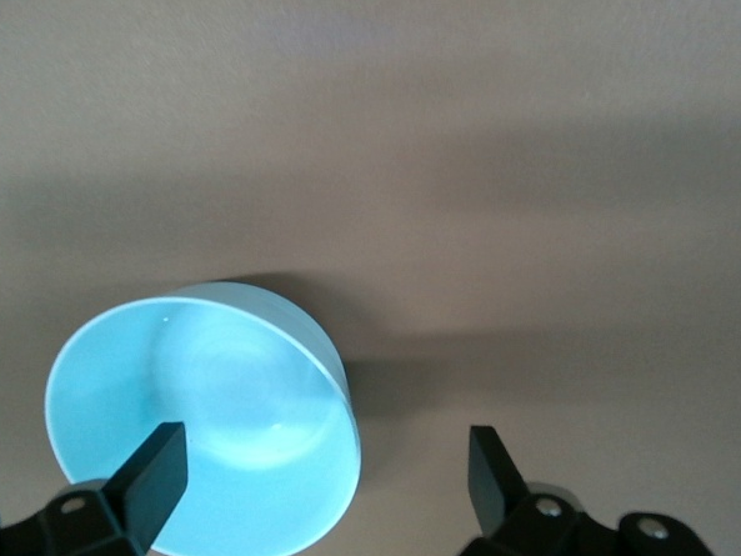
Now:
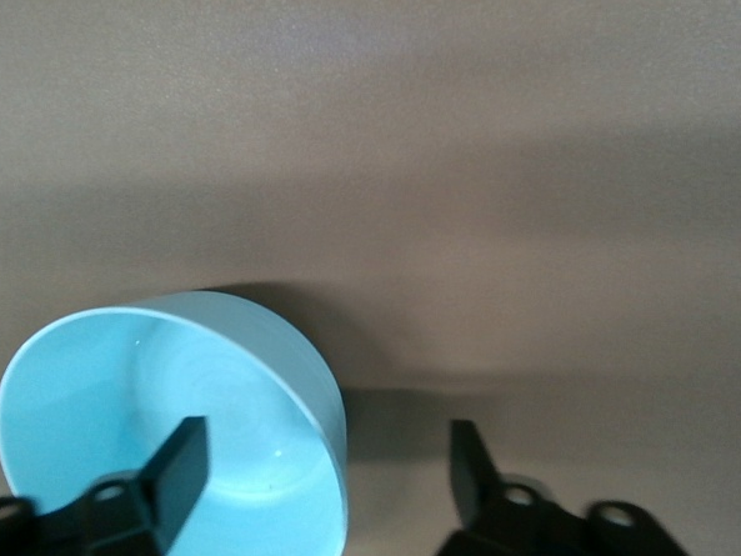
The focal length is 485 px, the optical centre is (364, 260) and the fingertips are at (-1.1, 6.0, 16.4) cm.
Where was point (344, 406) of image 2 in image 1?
[346, 376]
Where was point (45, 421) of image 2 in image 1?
[81, 405]
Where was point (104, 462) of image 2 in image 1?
[128, 438]
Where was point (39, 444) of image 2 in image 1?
[77, 425]
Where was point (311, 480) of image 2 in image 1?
[317, 440]
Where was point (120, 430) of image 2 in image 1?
[141, 408]
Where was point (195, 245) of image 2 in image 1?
[210, 235]
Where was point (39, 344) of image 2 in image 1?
[80, 339]
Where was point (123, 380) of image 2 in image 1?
[147, 362]
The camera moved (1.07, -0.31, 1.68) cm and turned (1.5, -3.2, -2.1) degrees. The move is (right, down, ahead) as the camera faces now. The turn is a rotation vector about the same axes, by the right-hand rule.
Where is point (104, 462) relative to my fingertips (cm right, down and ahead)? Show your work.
In image 1: (128, 438)
Lens distortion: small
Without the rotation = (128, 438) rotated by (-1.5, 3.2, 2.1) degrees = (152, 440)
Parallax in x = 152 − 104 = 48 px
Pixels from centre = 152 − 364 = -212 px
Depth = (focal length × move right − pixels from centre × move ahead) / parallax = (485 × 1.07 − (-212) × 1.68) / 48 = (518.95 − (-356.16)) / 48 = 875.11 / 48 = 18.2 cm
Right of the camera ≈ -9.9 cm
Down from the camera ≈ 7.7 cm
From the fingertips = (right, down, depth) − fingertips = (-9.9, 7.7, 18.2) − (-1.1, 6.0, 16.4) = (-8.8, 1.7, 1.8) cm
Would closing now pinch that exact spot? no
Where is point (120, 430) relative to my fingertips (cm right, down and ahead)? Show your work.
In image 1: (141, 408)
Lens distortion: small
Without the rotation = (141, 408) rotated by (-1.5, 3.2, 2.1) degrees = (166, 411)
Parallax in x = 166 − 120 = 46 px
Pixels from centre = 166 − 364 = -198 px
Depth = (focal length × move right − pixels from centre × move ahead) / parallax = (485 × 1.07 − (-198) × 1.68) / 46 = (518.95 − (-332.64)) / 46 = 851.59 / 46 = 18.5 cm
Right of the camera = (x − centre x) × depth / focal length = (120 − 364) × 18.5 / 485 = -9.3 cm
Down from the camera = (y − centre y) × depth / focal length = (430 − 260) × 18.5 / 485 = 6.5 cm
From the fingertips = (right, down, depth) − fingertips = (-9.3, 6.5, 18.5) − (-1.1, 6.0, 16.4) = (-8.2, 0.5, 2.1) cm
Would closing now pinch that exact spot? no
